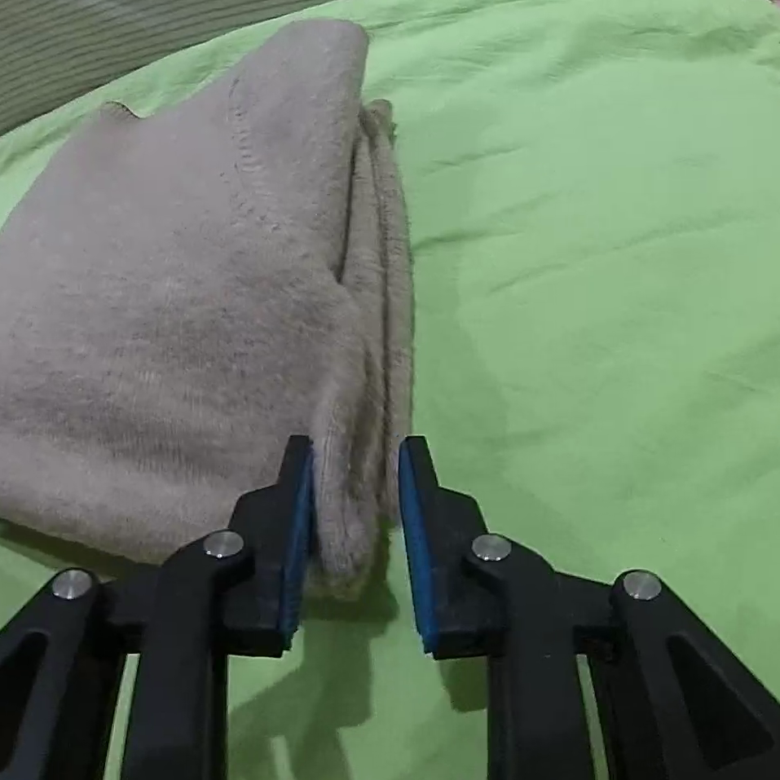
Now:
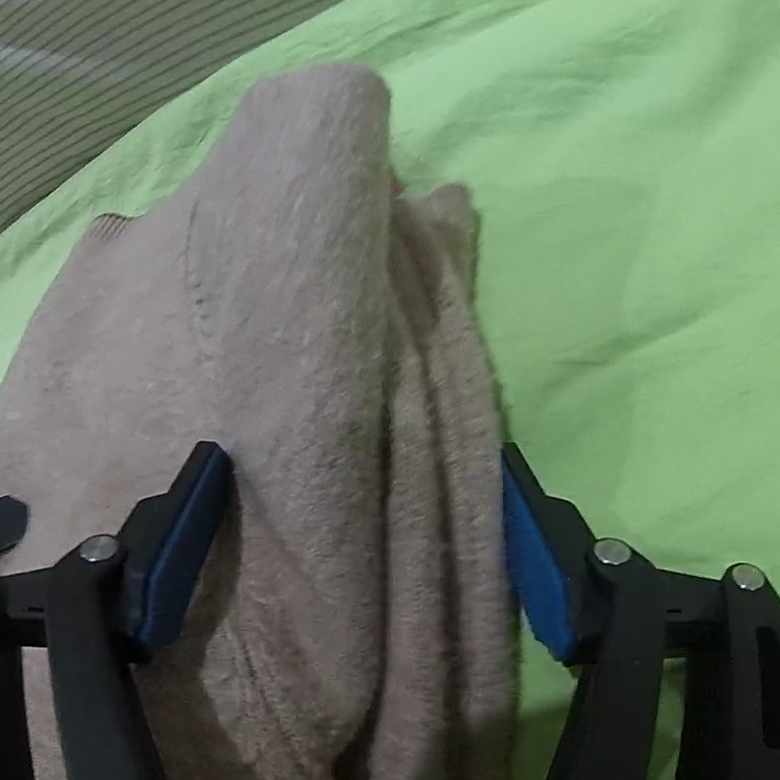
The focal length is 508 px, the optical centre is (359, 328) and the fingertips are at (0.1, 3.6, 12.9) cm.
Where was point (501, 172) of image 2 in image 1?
[411, 105]
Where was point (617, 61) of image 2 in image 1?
[494, 54]
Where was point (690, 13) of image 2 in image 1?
[551, 30]
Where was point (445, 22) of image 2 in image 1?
[393, 26]
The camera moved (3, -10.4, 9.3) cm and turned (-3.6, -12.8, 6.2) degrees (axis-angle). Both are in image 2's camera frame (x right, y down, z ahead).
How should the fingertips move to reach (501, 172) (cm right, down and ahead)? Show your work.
Same point in image 1: (411, 105)
Lens distortion: too large to triangulate
Depth ~ 16.5 cm
Right of the camera ~ 4.9 cm
Down from the camera ~ -5.4 cm
From the fingertips = (right, down, depth) - fingertips = (4.9, -5.4, 16.5) - (0.1, 3.6, 12.9) = (4.8, -9.0, 3.6) cm
Is that point where the fingertips would close? no
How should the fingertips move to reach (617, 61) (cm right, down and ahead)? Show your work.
Same point in image 1: (494, 54)
Lens distortion: too large to triangulate
Depth ~ 15.9 cm
Right of the camera ~ 10.1 cm
Down from the camera ~ -10.4 cm
From the fingertips = (right, down, depth) - fingertips = (10.1, -10.4, 15.9) - (0.1, 3.6, 12.9) = (10.0, -14.0, 3.0) cm
Is that point where the fingertips would close? no
